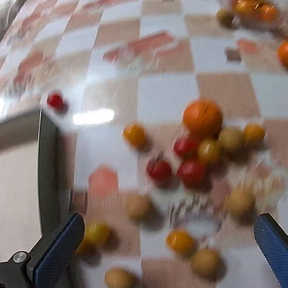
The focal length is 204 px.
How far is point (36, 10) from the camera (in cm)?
30.4
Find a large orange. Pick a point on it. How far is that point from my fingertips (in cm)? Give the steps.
Where the fingertips would meet: at (167, 208), depth ≈ 13.1 cm
Large orange: at (201, 116), depth ≈ 17.1 cm
Forward = object depth - fingertip depth = 17.1 - 13.1 = 4.0 cm
Right of the fingertips ≈ 2.9 cm
Down from the fingertips ≈ -6.8 cm
Total distance = √(forward² + right² + down²) = √(4.0² + 2.9² + (-6.8)²) = 8.4 cm
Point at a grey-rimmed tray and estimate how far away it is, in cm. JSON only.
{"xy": [0, 193], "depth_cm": 17.8}
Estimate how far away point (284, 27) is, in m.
0.250
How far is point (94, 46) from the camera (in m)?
0.241
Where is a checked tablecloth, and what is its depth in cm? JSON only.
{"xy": [162, 94], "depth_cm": 21.1}
